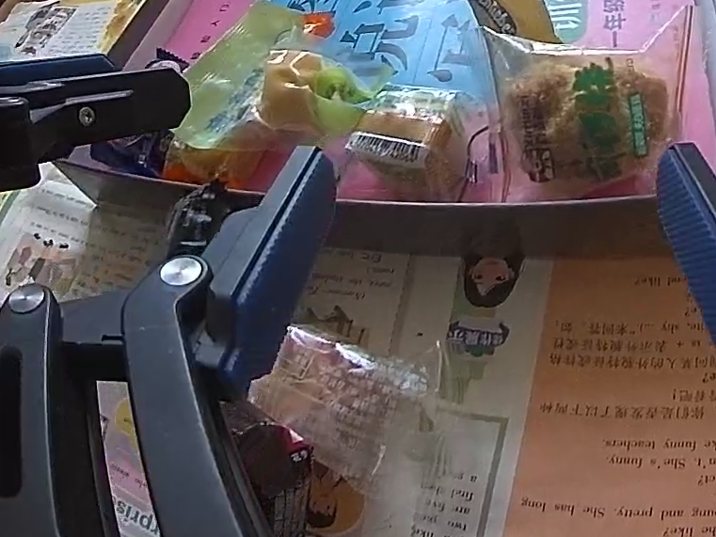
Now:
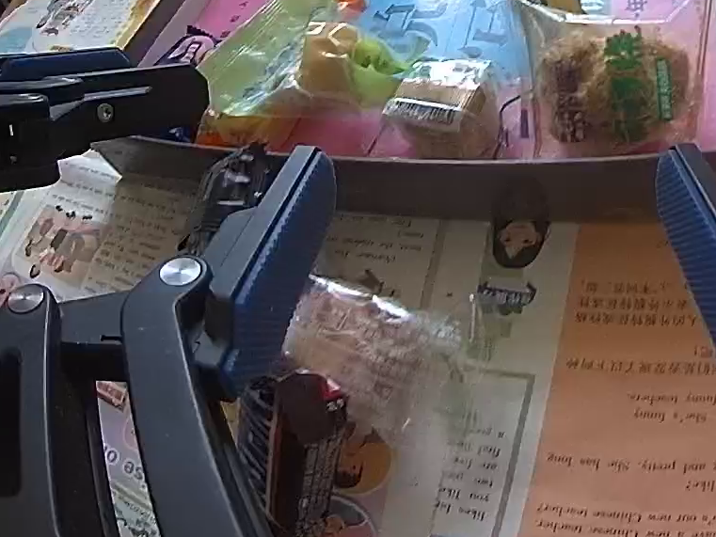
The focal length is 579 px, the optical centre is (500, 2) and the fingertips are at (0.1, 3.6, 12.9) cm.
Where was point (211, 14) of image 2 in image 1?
[181, 35]
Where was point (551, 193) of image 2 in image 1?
[524, 227]
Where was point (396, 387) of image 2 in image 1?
[362, 437]
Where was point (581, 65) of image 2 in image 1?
[549, 100]
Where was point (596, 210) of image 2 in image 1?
[570, 246]
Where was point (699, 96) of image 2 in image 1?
[677, 128]
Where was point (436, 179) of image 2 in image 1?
[400, 218]
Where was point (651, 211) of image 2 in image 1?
[629, 243]
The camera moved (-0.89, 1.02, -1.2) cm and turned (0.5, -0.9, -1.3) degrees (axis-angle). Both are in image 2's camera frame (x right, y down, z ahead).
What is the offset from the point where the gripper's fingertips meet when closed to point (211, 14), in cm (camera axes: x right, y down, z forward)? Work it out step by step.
Match in image 1: (181, 35)
Lens distortion: too large to triangulate
Depth by eye ≈ 31.9 cm
Right of the camera ≈ -17.5 cm
Down from the camera ≈ 0.7 cm
Offset = (right, down, depth) − fingertips = (-17.5, 0.7, 31.9) − (0.1, 3.6, 12.9) = (-17.6, -2.9, 19.0) cm
Is that point where the fingertips would close? no
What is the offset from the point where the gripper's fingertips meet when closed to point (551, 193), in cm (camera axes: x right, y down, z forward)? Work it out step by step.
Match in image 1: (524, 227)
Lens distortion: too large to triangulate
Depth by eye ≈ 17.2 cm
Right of the camera ≈ 1.6 cm
Down from the camera ≈ 5.9 cm
Offset = (right, down, depth) − fingertips = (1.6, 5.9, 17.2) − (0.1, 3.6, 12.9) = (1.5, 2.3, 4.3) cm
Is that point where the fingertips would close? no
